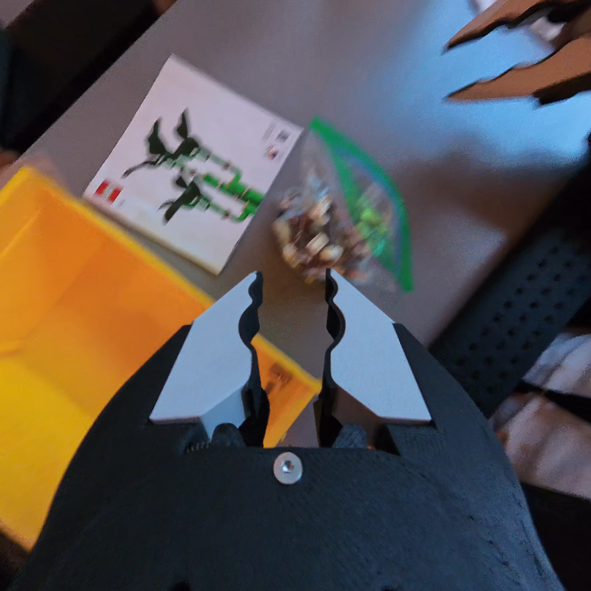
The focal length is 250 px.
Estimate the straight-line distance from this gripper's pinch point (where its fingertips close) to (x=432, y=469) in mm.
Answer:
116

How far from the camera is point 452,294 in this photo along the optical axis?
298 mm

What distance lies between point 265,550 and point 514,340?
34.5cm

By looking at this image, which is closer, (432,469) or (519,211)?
(432,469)

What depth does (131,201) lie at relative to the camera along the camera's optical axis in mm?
284

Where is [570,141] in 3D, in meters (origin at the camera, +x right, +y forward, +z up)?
(0.343, 0.309, 0.192)

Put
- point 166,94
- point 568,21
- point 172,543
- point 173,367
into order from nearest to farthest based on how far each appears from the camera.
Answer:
point 172,543 → point 173,367 → point 568,21 → point 166,94

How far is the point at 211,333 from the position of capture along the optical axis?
0.089m

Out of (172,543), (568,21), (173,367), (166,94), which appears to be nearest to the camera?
(172,543)

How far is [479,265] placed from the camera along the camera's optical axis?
11.83 inches

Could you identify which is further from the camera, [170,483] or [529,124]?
[529,124]

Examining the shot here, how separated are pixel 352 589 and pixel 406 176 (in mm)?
347

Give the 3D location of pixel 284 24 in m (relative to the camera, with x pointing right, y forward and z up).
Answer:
(-0.014, 0.299, 0.328)

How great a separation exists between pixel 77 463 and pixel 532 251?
40.0 cm

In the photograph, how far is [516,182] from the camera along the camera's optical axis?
305mm

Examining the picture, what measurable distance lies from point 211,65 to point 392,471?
0.411m

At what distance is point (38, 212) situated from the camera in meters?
0.206

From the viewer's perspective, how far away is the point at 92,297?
27.9cm

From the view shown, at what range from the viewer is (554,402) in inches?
10.44

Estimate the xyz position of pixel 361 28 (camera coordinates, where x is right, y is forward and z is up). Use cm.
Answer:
(8.0, 30.3, 32.7)

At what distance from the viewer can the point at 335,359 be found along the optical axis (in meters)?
0.079

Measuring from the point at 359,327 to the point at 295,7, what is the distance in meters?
0.417

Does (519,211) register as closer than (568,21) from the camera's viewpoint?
No

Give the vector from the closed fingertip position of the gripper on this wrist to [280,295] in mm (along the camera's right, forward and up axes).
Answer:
(-16, 137, -14)

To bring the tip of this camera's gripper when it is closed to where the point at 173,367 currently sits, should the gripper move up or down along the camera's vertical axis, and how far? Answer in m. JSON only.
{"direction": "down", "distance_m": 0.037}

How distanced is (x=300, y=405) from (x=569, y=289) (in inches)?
13.04

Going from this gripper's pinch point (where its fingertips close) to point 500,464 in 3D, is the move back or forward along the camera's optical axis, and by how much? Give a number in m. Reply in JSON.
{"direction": "back", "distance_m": 0.099}
